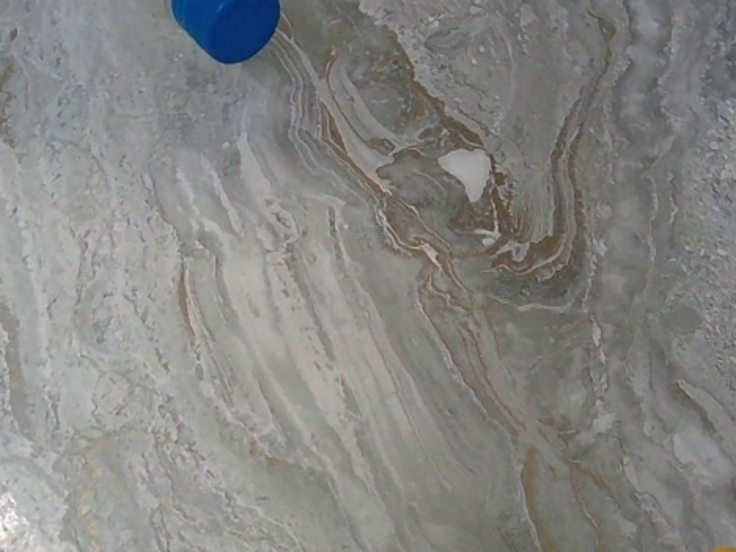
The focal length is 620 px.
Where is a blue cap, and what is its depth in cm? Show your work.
Position in the image: (230, 11)
Edge pixels: (175, 18), (279, 18)
Size in pixels = 279 - 175 = 104 px
Physical size ≈ 3.3 cm
Depth = focal length · physical size / size in pixels = 620 · 3.3 / 104 = 19.7 cm
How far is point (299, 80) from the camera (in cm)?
23.1
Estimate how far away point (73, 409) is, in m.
0.20
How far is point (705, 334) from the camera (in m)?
0.23
